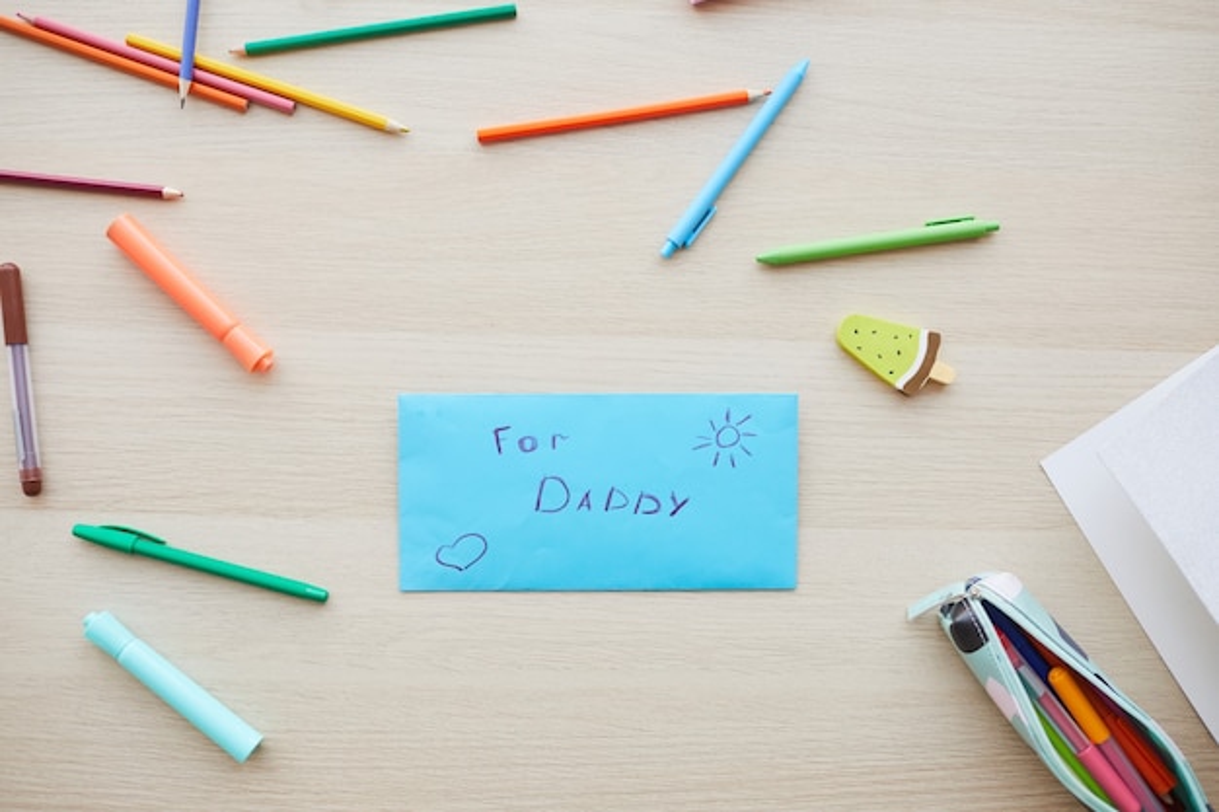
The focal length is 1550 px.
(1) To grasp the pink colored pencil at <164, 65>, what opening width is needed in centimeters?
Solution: Approximately 0.7 cm.
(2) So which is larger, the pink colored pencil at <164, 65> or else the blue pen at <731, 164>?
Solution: The pink colored pencil is larger.
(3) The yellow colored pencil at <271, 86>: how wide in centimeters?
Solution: Something like 0.7 cm.
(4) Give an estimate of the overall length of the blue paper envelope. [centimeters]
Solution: It's about 22.4 cm long.
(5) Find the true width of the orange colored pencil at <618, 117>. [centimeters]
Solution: My estimate is 0.7 cm.
